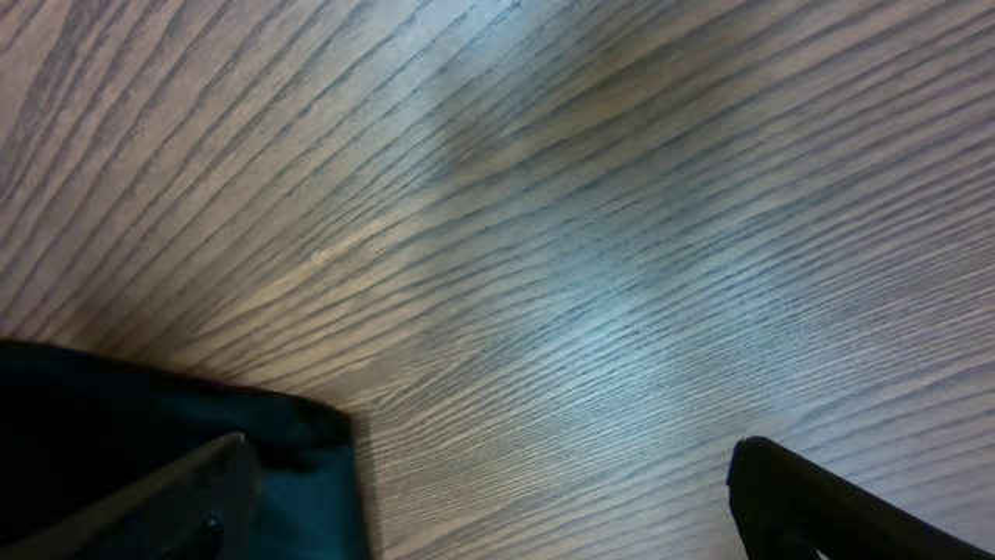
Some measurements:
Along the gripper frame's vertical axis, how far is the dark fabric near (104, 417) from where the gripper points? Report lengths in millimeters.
down by 107

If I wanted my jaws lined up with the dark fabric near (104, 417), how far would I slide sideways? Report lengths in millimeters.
left by 208

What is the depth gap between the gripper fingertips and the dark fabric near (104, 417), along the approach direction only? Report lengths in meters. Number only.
0.138

